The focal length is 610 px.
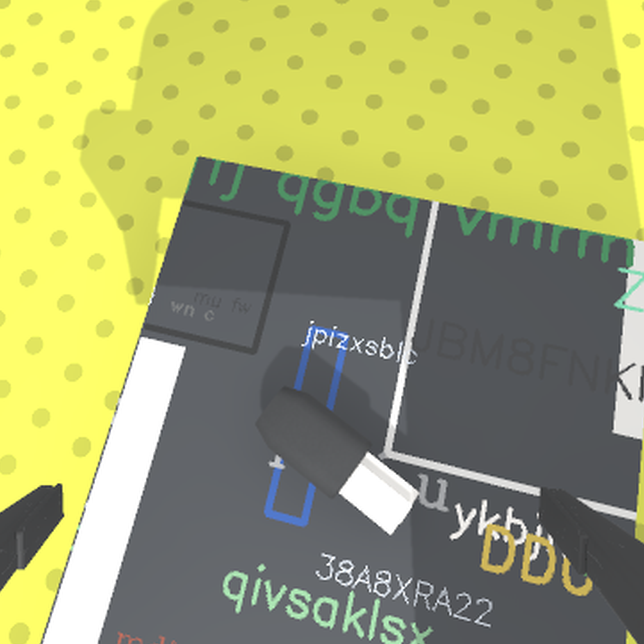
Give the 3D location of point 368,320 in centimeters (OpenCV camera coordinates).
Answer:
(1.2, -0.1, 16.6)

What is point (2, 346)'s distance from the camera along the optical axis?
0.201 m

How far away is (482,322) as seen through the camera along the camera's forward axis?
0.165 m

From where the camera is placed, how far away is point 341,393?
16.2cm

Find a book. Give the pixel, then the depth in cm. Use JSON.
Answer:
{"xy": [300, 578], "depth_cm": 15.3}

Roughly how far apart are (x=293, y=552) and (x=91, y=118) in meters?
0.166

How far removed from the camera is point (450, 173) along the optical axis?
0.209 meters

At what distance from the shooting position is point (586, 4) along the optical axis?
0.730 ft

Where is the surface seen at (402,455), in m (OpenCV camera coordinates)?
(0.020, 0.033, 0.158)

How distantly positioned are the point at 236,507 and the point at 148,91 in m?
0.153

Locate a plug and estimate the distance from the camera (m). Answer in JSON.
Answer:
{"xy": [334, 457], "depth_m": 0.147}

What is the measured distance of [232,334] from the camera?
16.6 cm

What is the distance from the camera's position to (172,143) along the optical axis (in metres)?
0.215

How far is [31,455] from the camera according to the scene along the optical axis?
0.193 metres
